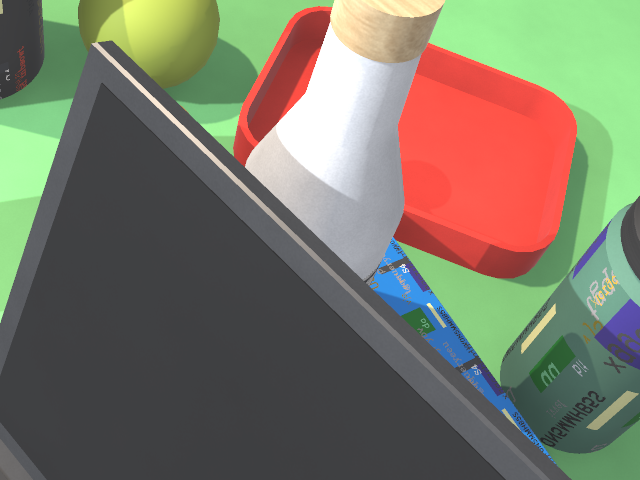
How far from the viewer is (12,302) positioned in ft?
1.095

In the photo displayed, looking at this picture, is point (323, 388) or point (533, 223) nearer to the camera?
point (323, 388)

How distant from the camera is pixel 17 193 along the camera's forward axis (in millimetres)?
455

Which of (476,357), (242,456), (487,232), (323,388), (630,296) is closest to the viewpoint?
(323,388)

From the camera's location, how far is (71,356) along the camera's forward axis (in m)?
0.319

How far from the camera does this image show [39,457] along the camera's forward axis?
35.3 cm

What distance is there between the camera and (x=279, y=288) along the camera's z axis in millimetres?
248

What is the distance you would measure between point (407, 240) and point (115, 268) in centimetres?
22.9

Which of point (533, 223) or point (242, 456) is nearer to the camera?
point (242, 456)

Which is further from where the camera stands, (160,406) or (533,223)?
(533,223)

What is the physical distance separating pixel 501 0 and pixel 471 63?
0.377 feet

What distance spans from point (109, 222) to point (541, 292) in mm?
283

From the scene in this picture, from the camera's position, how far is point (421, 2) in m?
0.243

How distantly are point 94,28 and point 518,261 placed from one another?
0.260m

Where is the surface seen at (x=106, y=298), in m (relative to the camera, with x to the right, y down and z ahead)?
(-0.072, 0.020, 0.297)

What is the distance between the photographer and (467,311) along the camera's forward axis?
0.472 m

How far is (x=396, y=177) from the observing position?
0.301 m

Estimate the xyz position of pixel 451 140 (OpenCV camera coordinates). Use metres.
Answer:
(0.081, -0.061, 0.540)

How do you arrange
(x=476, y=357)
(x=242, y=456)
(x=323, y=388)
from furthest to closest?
(x=476, y=357), (x=242, y=456), (x=323, y=388)

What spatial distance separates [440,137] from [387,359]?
0.326m

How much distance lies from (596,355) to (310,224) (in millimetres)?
150

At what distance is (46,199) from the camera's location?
303 mm

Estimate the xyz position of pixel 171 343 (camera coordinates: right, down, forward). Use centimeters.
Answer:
(-4.8, 3.3, 28.3)
